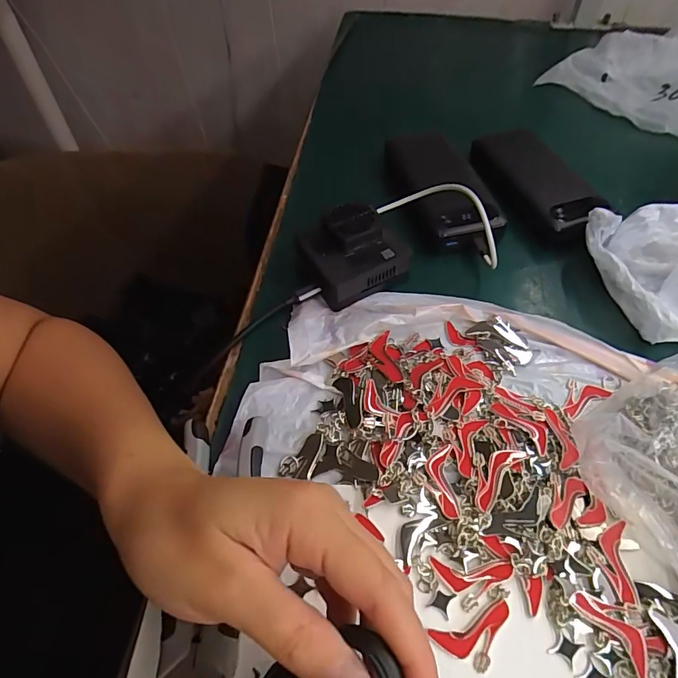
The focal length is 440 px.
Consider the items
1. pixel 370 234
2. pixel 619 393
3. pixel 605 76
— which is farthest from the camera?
pixel 605 76

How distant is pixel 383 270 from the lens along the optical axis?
1.172ft

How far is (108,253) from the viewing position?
1187mm

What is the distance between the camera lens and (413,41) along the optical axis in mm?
804

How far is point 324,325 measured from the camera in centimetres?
34.6

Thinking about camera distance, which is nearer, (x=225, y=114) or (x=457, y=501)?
(x=457, y=501)

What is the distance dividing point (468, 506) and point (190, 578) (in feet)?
0.56

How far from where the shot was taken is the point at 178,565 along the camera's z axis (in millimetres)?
152

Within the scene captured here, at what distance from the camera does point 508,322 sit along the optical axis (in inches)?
13.49

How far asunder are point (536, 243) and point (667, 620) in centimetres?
29.1

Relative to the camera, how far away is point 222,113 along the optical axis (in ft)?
3.45

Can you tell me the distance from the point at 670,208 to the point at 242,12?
0.80 metres

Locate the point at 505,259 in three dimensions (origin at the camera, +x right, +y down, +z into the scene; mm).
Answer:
(150, -71, 387)

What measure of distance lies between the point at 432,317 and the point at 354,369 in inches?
3.10

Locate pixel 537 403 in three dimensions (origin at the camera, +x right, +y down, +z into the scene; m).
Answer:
(0.142, 0.046, 0.302)

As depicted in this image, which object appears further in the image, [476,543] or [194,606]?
[476,543]

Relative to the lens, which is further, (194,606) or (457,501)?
(457,501)

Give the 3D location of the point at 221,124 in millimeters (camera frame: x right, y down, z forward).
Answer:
(-274, -502, 1071)

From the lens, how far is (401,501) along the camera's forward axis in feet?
0.87

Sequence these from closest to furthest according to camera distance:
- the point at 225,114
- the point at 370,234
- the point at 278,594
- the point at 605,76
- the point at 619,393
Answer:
the point at 278,594 → the point at 619,393 → the point at 370,234 → the point at 605,76 → the point at 225,114

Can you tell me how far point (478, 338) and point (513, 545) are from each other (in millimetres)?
154

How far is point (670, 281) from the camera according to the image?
327 millimetres
